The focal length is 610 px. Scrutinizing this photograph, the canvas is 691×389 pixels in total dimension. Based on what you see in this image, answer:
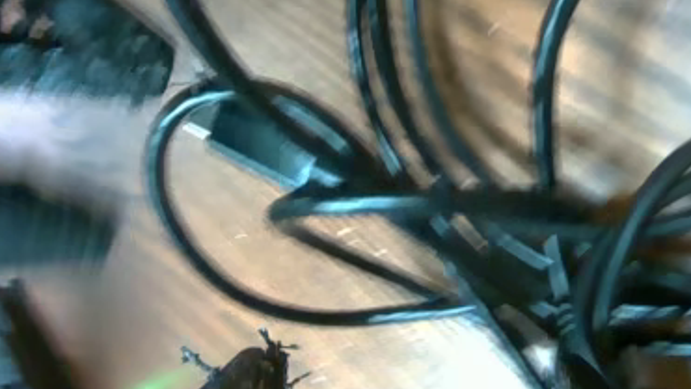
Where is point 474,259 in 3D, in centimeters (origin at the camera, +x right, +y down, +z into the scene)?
(3.4, 1.7, 15.6)

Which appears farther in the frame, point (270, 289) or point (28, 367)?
point (28, 367)

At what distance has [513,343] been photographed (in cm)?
15.6

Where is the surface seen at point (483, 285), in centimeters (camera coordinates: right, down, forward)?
(3.7, 2.4, 15.7)

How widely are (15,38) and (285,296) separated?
5.69 inches

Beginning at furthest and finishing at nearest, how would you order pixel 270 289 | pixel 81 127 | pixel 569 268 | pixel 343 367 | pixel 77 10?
pixel 81 127 → pixel 270 289 → pixel 343 367 → pixel 569 268 → pixel 77 10

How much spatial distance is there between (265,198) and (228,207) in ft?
0.089

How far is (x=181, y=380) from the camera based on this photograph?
31.3cm

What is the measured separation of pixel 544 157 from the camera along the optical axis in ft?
0.453

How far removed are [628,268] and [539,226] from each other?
0.071ft

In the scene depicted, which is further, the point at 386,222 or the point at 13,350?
the point at 13,350

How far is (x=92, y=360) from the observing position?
40.1 cm

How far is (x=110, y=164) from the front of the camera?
32.3cm

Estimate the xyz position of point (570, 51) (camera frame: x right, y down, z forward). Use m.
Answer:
(0.051, -0.032, 0.129)

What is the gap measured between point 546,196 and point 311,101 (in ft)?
0.288

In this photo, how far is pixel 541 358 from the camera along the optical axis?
15.3cm

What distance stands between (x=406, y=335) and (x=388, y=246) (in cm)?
2.8

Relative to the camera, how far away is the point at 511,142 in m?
0.146

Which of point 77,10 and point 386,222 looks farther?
point 386,222

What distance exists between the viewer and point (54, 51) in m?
0.112

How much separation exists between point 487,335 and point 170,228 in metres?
0.173

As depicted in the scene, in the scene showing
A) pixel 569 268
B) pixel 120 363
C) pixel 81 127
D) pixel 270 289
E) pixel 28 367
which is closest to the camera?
pixel 569 268

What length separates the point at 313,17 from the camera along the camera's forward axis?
0.189m
